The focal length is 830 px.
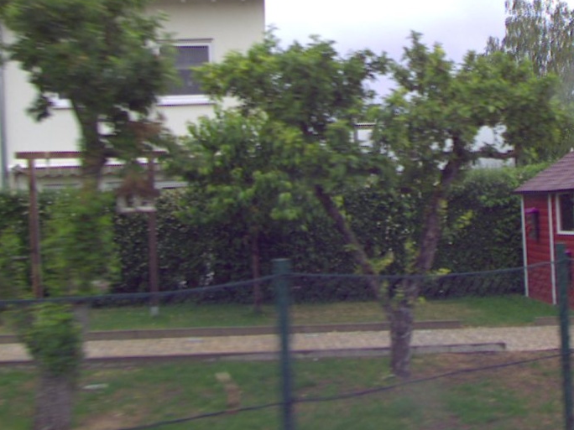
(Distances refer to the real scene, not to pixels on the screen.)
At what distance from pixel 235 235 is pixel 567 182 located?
5.18 meters

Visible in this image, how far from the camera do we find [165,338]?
987 centimetres

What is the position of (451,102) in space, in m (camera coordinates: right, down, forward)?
(1.42, -0.92, 7.02)

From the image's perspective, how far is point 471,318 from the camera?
10.7 m

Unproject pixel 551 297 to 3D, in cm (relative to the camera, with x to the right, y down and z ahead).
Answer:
(395, 118, 1214)

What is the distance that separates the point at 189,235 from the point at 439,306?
4077 millimetres

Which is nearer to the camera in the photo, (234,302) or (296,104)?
(296,104)

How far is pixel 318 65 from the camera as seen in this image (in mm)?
7023

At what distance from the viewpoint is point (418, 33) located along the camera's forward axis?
749 centimetres

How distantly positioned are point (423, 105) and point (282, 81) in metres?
1.46

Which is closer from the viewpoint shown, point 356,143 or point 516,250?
point 356,143

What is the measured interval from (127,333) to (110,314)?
214cm

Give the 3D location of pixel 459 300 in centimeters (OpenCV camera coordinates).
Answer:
(272, 129, 1292)

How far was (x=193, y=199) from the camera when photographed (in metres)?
12.5

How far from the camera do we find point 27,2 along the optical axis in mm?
5589

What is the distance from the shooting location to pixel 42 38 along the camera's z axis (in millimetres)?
5668

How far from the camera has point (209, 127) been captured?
36.3ft

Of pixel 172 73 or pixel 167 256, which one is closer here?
pixel 172 73

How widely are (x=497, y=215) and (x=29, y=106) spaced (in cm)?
926

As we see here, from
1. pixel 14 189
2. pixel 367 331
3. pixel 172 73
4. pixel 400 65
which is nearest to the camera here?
pixel 172 73

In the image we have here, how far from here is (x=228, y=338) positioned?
9692 mm

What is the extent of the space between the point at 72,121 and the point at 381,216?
22.6ft

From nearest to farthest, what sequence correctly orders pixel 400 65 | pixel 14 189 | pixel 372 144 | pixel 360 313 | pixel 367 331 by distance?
1. pixel 372 144
2. pixel 400 65
3. pixel 367 331
4. pixel 360 313
5. pixel 14 189
